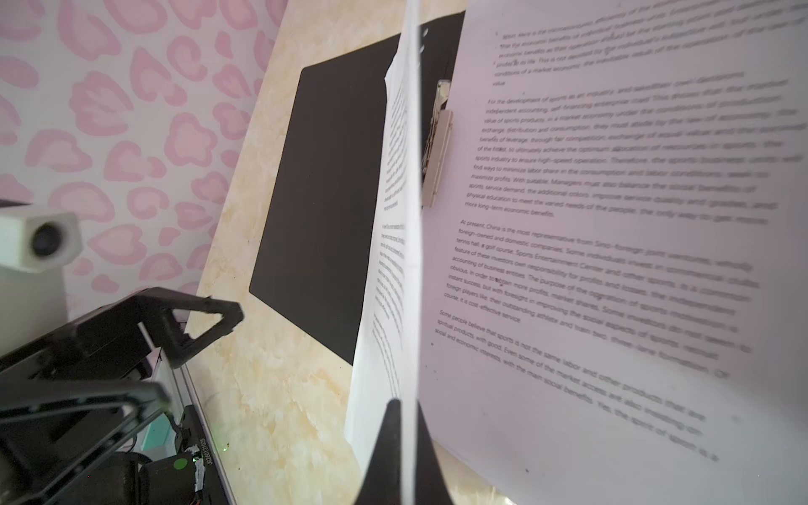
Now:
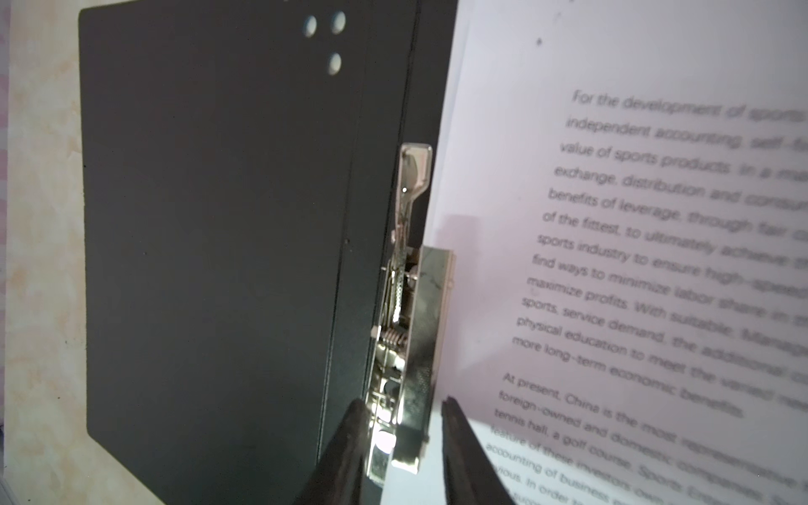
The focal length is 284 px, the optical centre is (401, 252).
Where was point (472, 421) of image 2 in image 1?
[458, 200]
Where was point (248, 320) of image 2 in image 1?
[357, 191]
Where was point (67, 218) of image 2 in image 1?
[268, 170]
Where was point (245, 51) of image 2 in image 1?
[377, 69]
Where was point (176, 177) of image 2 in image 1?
[333, 132]
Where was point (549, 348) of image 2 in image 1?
[493, 156]
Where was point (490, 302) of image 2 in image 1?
[470, 144]
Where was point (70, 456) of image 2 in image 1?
hidden
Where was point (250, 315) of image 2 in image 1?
[358, 188]
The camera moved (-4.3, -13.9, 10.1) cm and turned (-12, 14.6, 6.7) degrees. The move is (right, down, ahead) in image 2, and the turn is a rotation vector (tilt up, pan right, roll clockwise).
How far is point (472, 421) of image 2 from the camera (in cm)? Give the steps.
Match in image 1: (458, 200)
Lens distortion: small, but non-square pixels can throw off triangulation
Depth ≈ 10.3 cm
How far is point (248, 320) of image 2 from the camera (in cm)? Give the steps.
Match in image 1: (357, 191)
Lens distortion: small
Corrected for the turn = (357, 191) rotated by (12, -14.6, -6.7) degrees = (259, 128)
Shift in y = 128 − 320 = -192 px
Pixels from centre = 128 − 252 = -124 px
Depth = (focal length × move down − pixels from centre × move ahead) / shift = (284 × (-13.9) − (-124) × 10.1) / (-192) = (-3947.6 − (-1252.4)) / (-192) = -2695.2 / (-192) = 14.0 cm
